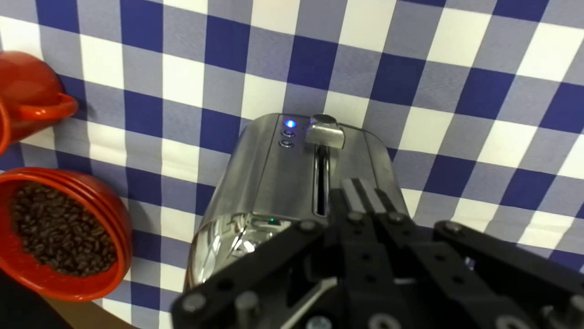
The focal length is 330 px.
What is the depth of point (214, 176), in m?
0.373
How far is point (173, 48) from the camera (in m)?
0.318
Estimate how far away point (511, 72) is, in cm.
30.0
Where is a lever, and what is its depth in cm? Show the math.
Location: (325, 136)
Endpoints: (308, 127), (344, 134)
Apparent size = sqrt((344 - 308)^2 + (134 - 127)^2) = 37 px
Physical size: about 3.0 cm
Depth = focal length * physical size / apparent size = 330 * 3.0 / 37 = 26.8 cm
